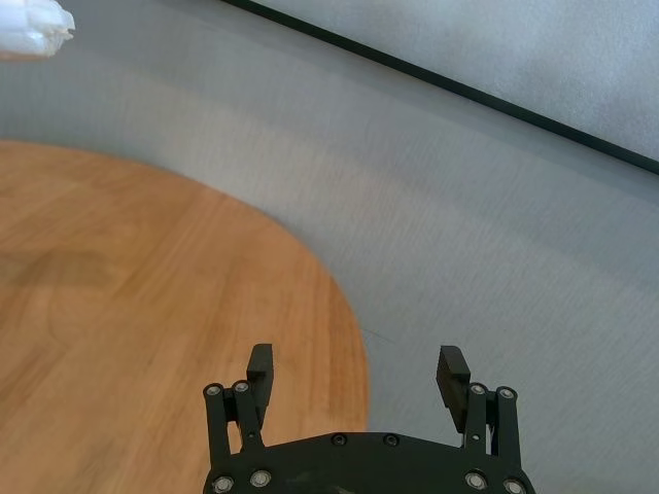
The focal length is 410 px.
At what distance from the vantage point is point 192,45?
521 millimetres

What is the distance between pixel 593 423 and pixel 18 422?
683 mm

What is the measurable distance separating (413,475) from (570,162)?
1.532 ft

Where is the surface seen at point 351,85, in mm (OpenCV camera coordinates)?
(27, -198, 490)

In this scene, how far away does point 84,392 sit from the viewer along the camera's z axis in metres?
0.266

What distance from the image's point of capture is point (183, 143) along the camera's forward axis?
22.82 inches

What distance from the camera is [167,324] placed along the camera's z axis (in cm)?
34.1

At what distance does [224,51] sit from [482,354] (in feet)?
1.781

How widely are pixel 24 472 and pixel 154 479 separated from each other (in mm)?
66

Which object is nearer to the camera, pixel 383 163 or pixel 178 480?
pixel 178 480

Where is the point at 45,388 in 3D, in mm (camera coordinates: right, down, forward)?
(-183, 90, 259)

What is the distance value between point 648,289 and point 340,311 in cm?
38.2

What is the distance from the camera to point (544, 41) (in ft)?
1.331

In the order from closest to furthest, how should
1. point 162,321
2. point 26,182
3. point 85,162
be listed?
point 162,321 → point 26,182 → point 85,162

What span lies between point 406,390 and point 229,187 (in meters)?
0.419

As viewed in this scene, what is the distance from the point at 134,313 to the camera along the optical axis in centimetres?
33.9

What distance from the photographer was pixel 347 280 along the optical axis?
59.8 centimetres

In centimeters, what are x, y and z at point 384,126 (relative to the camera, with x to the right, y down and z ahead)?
(6.8, -15.2, 49.9)

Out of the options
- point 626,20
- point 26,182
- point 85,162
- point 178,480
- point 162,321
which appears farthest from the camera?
point 85,162

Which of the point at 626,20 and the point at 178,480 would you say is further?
the point at 626,20

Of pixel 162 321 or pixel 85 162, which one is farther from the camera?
pixel 85 162

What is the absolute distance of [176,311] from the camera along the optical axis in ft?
1.172

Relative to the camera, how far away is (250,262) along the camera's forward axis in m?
0.461
